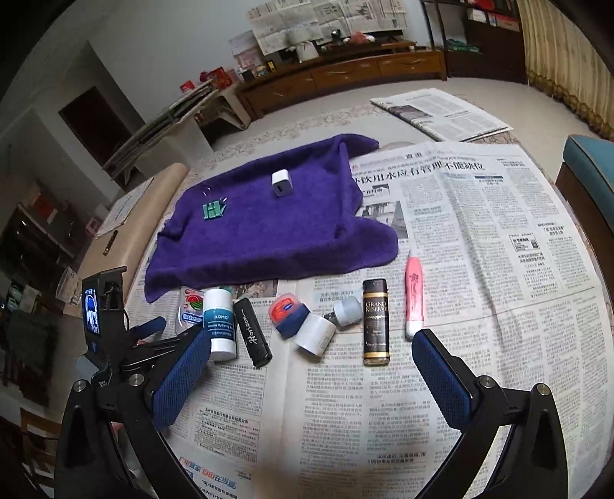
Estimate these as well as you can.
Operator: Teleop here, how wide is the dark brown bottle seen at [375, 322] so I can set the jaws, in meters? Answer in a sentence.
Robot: The dark brown bottle seen at [375, 322] has a width of 0.023 m.
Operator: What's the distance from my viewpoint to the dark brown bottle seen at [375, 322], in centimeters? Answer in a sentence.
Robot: Looking through the camera, the dark brown bottle seen at [375, 322] is about 19.4 cm away.
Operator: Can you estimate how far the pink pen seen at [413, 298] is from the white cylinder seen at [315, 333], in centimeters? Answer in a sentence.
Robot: The 3D distance between the white cylinder seen at [315, 333] and the pink pen seen at [413, 298] comes to 9.1 cm.
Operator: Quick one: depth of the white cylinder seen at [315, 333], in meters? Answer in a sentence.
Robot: From where the picture was taken, the white cylinder seen at [315, 333] is about 0.192 m away.
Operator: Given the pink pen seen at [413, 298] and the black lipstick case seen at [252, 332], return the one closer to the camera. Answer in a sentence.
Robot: Of the black lipstick case seen at [252, 332] and the pink pen seen at [413, 298], the one nearer the lens is the pink pen.
